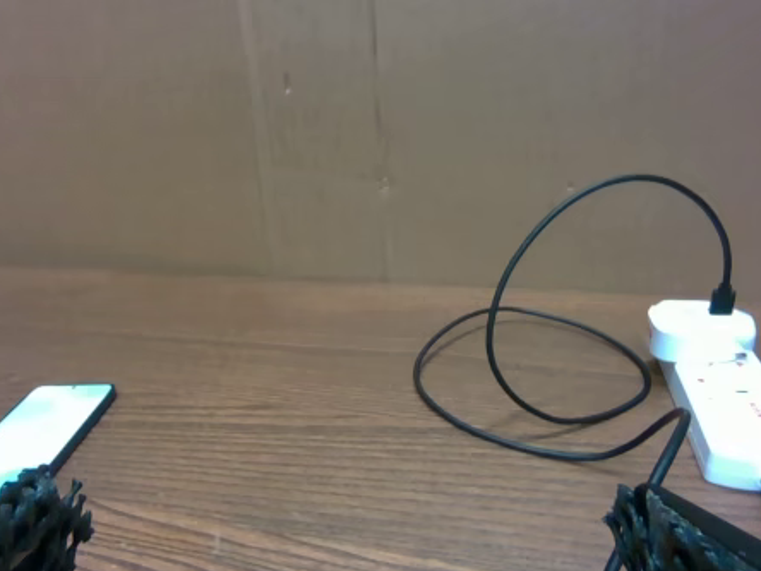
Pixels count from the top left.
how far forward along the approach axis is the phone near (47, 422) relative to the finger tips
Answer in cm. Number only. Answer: 27.9
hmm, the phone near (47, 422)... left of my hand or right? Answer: left
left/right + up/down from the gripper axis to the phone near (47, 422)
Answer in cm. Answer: left: 24.2, down: 18.9
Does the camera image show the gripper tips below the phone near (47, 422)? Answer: yes
